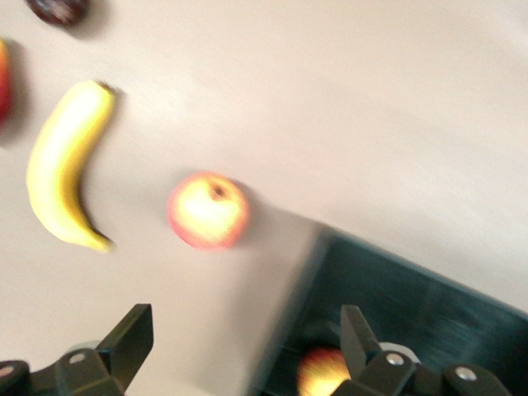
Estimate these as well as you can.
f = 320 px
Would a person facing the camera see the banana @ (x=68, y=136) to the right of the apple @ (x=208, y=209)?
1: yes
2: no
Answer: 1
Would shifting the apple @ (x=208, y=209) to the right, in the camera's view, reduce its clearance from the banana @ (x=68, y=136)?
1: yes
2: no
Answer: 2
